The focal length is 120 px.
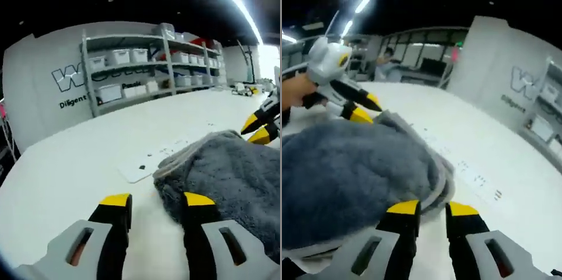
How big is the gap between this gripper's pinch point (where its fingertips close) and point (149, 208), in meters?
0.035

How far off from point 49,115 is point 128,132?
2238 millimetres

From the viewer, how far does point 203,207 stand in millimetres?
73

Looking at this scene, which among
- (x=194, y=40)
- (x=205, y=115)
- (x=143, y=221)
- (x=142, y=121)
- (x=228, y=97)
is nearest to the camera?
(x=143, y=221)

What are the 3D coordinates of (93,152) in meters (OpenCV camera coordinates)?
(-0.120, 0.032, 0.304)

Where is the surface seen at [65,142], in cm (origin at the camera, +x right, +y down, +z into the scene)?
(-30.4, 1.0, 43.5)

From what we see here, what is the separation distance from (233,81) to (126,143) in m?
5.999

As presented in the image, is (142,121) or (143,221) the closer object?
(143,221)

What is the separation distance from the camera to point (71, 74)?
1.845m

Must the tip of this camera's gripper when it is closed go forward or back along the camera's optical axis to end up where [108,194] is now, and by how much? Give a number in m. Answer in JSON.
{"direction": "forward", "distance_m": 0.044}

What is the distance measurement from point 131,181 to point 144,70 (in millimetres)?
2908

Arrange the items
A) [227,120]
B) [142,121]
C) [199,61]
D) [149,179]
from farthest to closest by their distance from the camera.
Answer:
[199,61] > [142,121] > [227,120] > [149,179]

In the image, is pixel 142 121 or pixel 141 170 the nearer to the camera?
pixel 141 170

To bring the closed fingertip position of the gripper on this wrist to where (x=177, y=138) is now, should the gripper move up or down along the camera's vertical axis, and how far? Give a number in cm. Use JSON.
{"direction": "up", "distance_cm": 5.4}

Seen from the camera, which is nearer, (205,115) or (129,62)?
(205,115)

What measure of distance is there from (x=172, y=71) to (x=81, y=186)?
8.177ft

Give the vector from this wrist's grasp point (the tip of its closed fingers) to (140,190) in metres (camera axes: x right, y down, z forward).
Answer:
(-0.013, 0.021, 0.041)

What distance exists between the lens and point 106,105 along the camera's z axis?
1.831 m

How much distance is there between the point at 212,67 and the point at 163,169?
4094mm

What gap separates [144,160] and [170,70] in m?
2.377

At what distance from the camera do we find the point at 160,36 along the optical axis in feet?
6.178

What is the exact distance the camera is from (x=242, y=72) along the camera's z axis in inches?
131.56

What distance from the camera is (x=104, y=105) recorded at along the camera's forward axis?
1.808 m

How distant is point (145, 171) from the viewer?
202 millimetres

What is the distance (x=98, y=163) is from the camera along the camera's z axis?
0.254 m

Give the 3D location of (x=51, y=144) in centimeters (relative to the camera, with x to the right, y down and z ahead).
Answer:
(-41.5, 2.0, 46.7)

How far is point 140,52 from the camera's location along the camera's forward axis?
5.600ft
